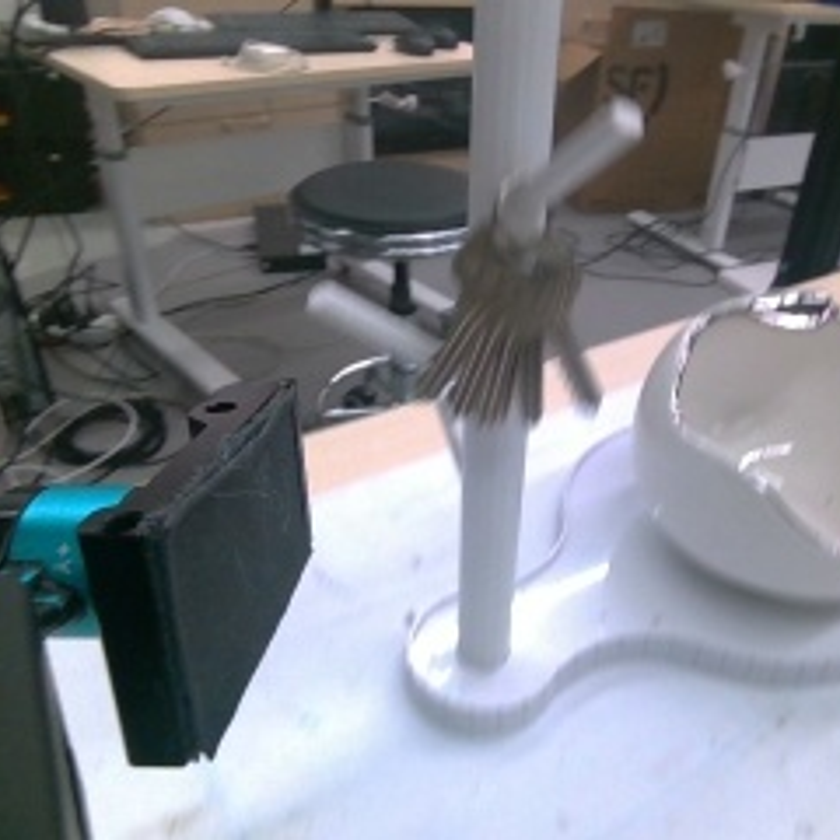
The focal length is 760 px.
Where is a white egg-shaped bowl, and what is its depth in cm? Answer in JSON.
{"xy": [754, 400], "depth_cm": 37.1}
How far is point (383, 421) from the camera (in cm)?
43.8
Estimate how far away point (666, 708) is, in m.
0.289
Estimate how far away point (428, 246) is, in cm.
105.3
